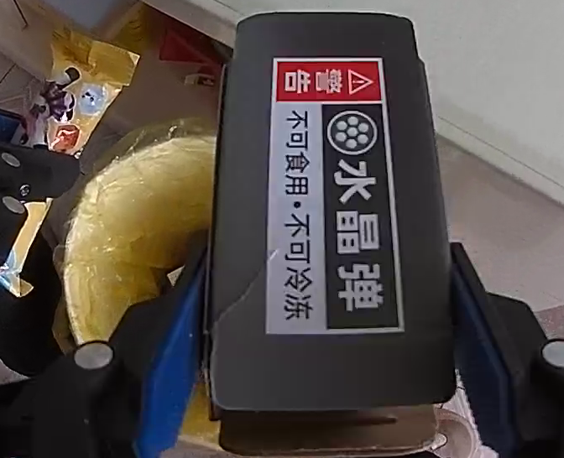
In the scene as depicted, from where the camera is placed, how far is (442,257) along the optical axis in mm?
104

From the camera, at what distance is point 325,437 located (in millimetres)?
102

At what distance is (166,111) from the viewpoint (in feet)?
2.02

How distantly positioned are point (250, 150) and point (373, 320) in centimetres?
4.5

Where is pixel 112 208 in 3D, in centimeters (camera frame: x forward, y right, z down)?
(43.6, -14.9, -1.4)

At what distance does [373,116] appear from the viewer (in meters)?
0.11

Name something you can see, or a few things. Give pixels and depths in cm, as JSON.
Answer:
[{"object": "black cardboard box", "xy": [338, 212], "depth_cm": 10.8}, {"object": "bin", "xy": [129, 229], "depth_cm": 47.5}]

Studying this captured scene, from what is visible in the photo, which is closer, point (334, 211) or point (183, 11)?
point (334, 211)

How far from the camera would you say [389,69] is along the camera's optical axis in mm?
118

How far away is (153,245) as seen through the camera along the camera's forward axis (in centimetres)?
53.3

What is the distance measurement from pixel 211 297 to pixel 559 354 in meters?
0.07

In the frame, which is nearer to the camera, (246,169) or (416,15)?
(246,169)

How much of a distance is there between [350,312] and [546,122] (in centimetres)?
18.5

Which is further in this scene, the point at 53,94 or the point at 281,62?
the point at 53,94

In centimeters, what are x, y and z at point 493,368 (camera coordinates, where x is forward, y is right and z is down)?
(7.9, 3.4, 2.4)

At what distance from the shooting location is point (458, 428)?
0.57 metres

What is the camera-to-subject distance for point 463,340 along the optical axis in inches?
3.80
